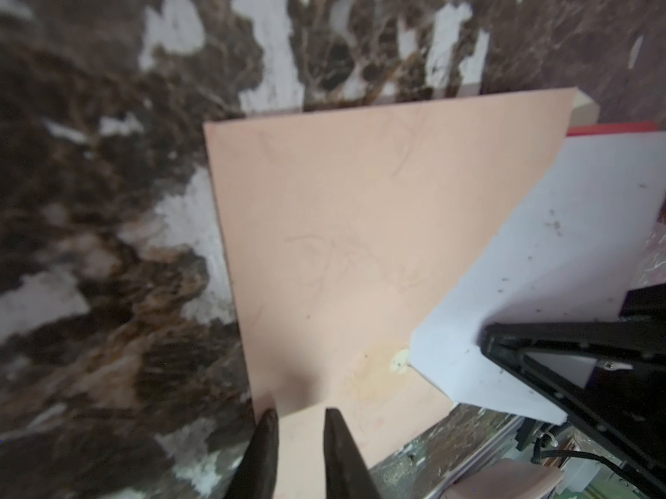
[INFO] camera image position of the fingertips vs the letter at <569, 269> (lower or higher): lower
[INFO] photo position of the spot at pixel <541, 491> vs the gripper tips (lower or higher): lower
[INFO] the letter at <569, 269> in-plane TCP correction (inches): 4.1 right, then 1.4 up
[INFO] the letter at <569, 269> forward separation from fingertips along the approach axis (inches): 1.4
